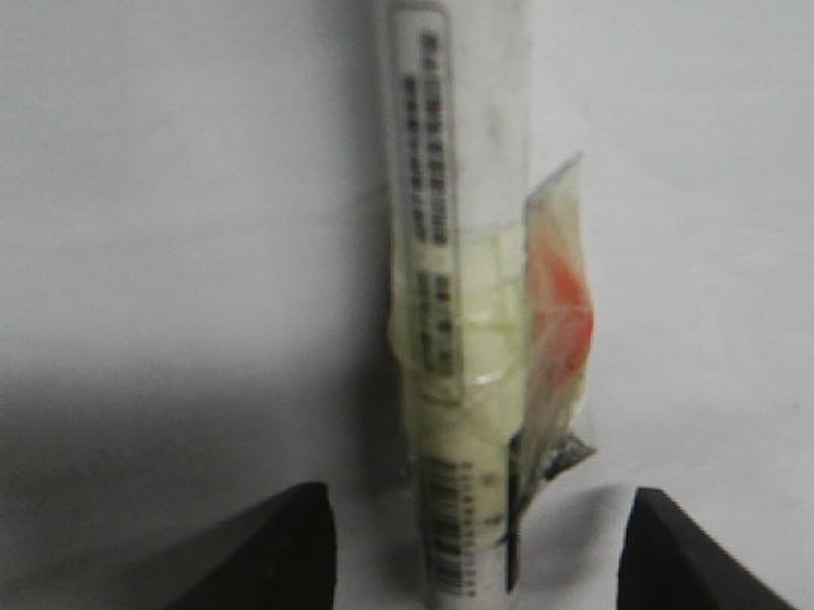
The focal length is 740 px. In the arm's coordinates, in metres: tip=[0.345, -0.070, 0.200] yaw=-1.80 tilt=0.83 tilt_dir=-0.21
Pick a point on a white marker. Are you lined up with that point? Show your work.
White marker: at (452, 50)
Spot straight below the gripper: (479, 538)
Error right in the image: about -0.005 m
Error up in the image: about 0.033 m
Image right, in the arm's axes = (cos(yaw), sin(yaw)) = (cos(-1.80), sin(-1.80)) = (-0.227, -0.974)
Image up, in the arm's axes = (-sin(yaw), cos(yaw)) = (0.974, -0.227)
Move = error right * image right + error up * image up = -0.005 * (-0.227, -0.974) + 0.033 * (0.974, -0.227) = (0.033, -0.003) m
Goal = tip + move = (0.345, -0.070) + (0.033, -0.003) = (0.378, -0.073) m
Distance to move = sqrt(0.033^2 + (-0.003)^2) = 0.033 m
Lined up (within 0.02 m)? 0.033 >= 0.02, so no
